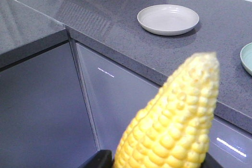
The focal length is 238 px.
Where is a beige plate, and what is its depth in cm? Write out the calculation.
Position in the image: (168, 20)
Opposite edges: (137, 20), (199, 20)
Apparent size = 199 - 137 = 62 px
Actual size: about 20.5 cm
Distance = focal length * actual size / apparent size = 238 * 20.5 / 62 = 78.7 cm
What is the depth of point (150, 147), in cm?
9.4
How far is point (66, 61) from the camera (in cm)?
86.3
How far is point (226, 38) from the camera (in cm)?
73.9
